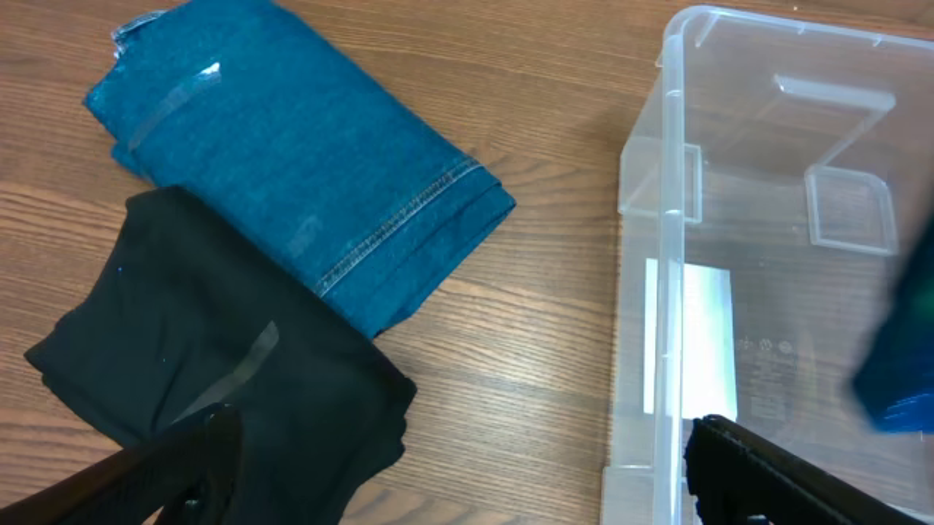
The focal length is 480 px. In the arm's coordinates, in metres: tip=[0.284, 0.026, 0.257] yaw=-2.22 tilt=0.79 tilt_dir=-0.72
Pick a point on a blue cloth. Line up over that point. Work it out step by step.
Blue cloth: pixel (248, 118)
Spot straight below the gripper: (442, 427)
Error right in the image ≈ -0.151 m
Error up in the image ≈ 0.217 m
Image right, in the arm's axes = (cos(yaw), sin(yaw)) = (cos(-2.22), sin(-2.22)) = (-0.605, -0.797)
Image up, in the arm's axes = (-sin(yaw), cos(yaw)) = (0.797, -0.605)
Move = error right * image right + error up * image up = -0.151 * (-0.605, -0.797) + 0.217 * (0.797, -0.605) = (0.264, -0.011) m
Goal = tip + move = (0.284, 0.026) + (0.264, -0.011) = (0.548, 0.015) m
Length of the move = sqrt(0.264^2 + (-0.011)^2) = 0.264 m
Lined up before moving (within 0.02 m)? 0.264 >= 0.02, so no
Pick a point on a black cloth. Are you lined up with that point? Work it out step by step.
Black cloth: pixel (196, 328)
Spot straight below the gripper: (442, 427)
Error right in the image ≈ -0.165 m
Error up in the image ≈ 0.060 m
Image right, in the arm's axes = (cos(yaw), sin(yaw)) = (cos(-2.22), sin(-2.22)) = (-0.605, -0.797)
Image up, in the arm's axes = (-sin(yaw), cos(yaw)) = (0.797, -0.605)
Move = error right * image right + error up * image up = -0.165 * (-0.605, -0.797) + 0.060 * (0.797, -0.605) = (0.148, 0.095) m
Goal = tip + move = (0.284, 0.026) + (0.148, 0.095) = (0.432, 0.121) m
Length of the move = sqrt(0.148^2 + 0.095^2) = 0.176 m
Lined up (within 0.02 m)? 0.176 >= 0.02, so no
